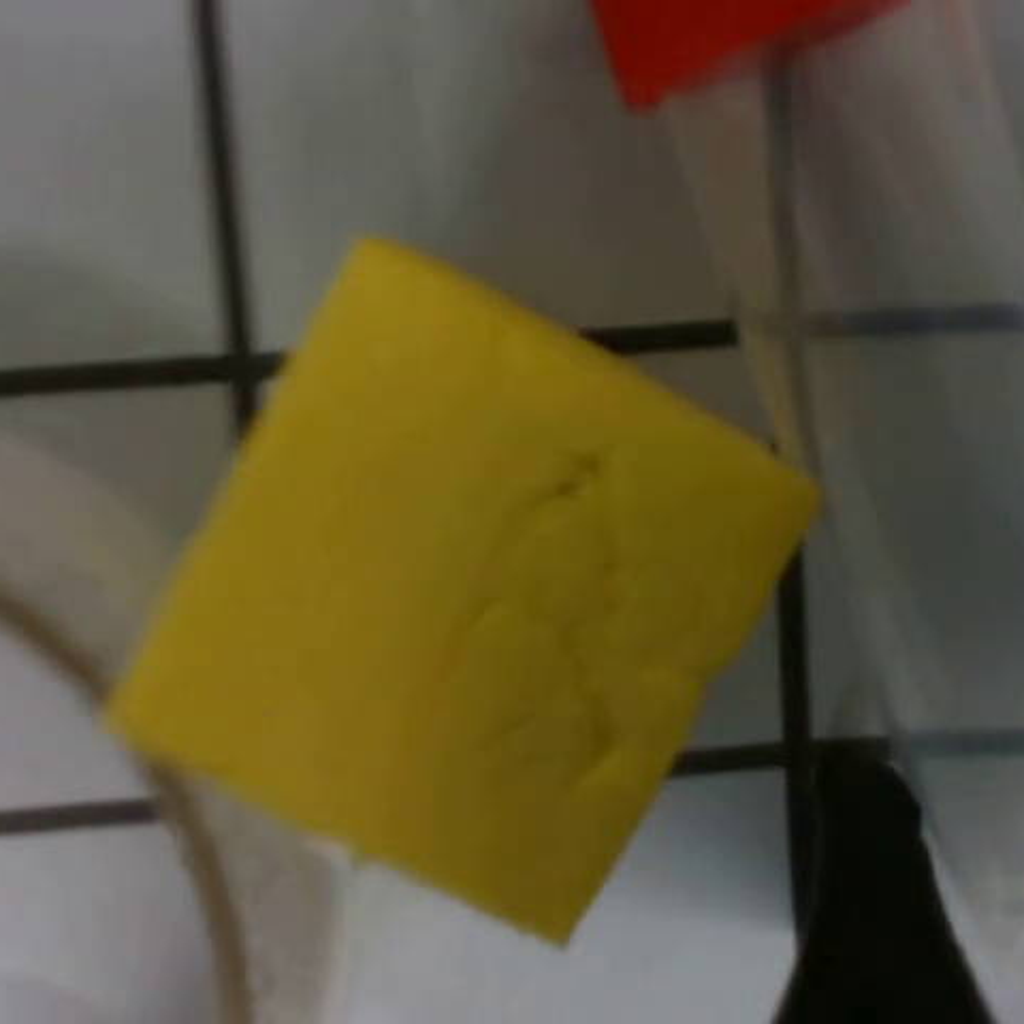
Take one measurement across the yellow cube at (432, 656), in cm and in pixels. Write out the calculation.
Real span ≈ 3.7 cm
Edge pixels: (334, 840), (597, 349)
Span in pixels = √((597 - 334)² + (840 - 349)²) = 557 px
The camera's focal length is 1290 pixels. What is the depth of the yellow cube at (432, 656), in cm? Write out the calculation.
Depth = focal length × real span / span in pixels = 1290 × 3.7 / 557 = 8.6 cm
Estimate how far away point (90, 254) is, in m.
0.113
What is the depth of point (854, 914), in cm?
8.4
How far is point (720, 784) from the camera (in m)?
0.125
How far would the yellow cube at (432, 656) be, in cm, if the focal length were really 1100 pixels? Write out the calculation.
Depth = focal length × real span / span in pixels = 1100 × 3.7 / 557 = 7.3 cm
